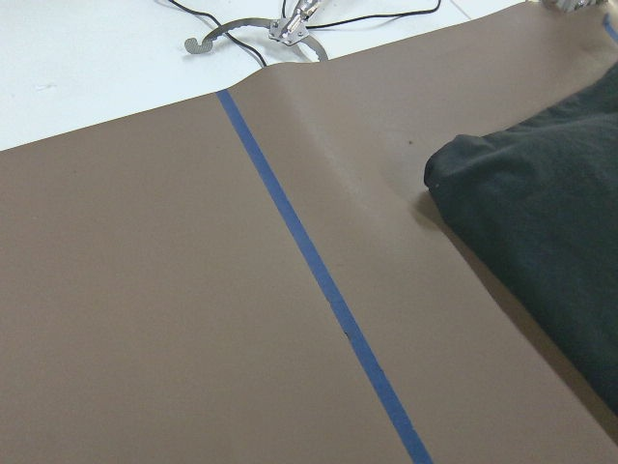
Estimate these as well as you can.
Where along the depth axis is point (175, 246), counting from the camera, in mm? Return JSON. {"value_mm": 305}
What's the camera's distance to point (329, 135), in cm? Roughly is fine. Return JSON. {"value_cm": 37}
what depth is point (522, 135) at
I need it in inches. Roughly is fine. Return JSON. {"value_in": 13}
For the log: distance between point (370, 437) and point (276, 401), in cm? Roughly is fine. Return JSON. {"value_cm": 6}
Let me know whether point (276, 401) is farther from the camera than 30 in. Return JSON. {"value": false}
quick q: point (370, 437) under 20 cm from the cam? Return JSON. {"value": false}
